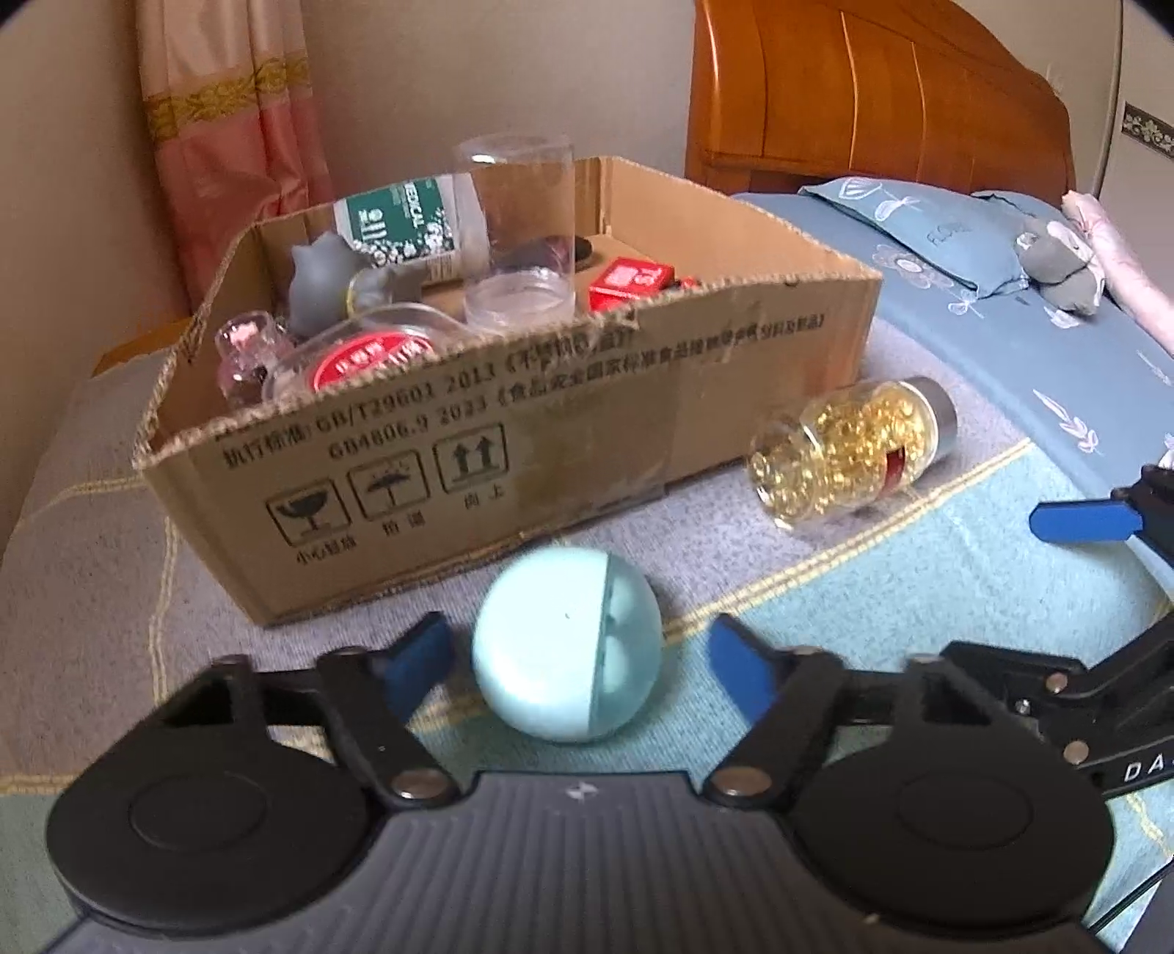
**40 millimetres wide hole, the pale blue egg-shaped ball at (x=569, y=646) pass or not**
no

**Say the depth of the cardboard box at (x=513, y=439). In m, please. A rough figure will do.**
It's about 0.15 metres away.

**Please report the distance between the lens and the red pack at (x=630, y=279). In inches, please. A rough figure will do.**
It's 9 inches away.

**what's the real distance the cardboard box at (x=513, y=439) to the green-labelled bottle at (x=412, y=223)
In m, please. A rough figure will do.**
0.19 metres

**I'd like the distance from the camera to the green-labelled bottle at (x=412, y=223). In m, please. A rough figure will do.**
Roughly 0.27 metres.

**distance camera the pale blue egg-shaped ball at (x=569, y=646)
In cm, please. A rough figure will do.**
Maybe 13 centimetres.

